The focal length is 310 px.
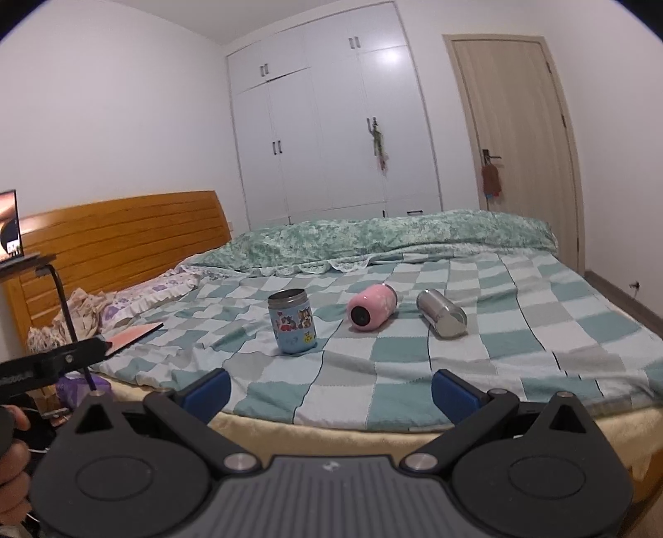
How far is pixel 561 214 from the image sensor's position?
183.5cm

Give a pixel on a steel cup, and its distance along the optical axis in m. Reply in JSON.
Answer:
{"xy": [441, 313], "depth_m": 0.548}

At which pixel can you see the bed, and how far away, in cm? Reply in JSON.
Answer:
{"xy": [539, 331], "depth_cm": 46.2}

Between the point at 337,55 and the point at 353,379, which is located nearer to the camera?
the point at 353,379

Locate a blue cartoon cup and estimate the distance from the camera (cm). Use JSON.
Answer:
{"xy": [292, 322], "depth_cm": 57.0}

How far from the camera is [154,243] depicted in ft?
5.462

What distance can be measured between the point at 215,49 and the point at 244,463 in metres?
3.502

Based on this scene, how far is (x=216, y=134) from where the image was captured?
232.7 cm

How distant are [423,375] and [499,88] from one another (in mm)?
2440

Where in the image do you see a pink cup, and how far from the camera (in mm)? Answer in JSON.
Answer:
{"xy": [372, 306], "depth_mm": 624}

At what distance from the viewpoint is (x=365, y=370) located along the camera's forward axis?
0.473 m

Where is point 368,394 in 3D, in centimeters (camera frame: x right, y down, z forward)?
(4.9, 13.0, 41.1)

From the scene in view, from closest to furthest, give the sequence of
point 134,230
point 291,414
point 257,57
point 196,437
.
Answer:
point 196,437 → point 291,414 → point 134,230 → point 257,57

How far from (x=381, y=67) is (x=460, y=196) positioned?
1.247 meters

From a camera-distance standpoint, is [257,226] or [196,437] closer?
[196,437]

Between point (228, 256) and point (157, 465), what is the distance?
163.3 cm

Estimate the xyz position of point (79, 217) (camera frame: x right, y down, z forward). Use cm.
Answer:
(-134.7, -43.6, 118.4)

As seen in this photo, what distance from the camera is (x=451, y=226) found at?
115.7cm

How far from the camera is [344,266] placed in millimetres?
1230

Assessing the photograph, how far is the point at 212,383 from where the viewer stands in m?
0.115

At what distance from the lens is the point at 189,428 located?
6.9cm
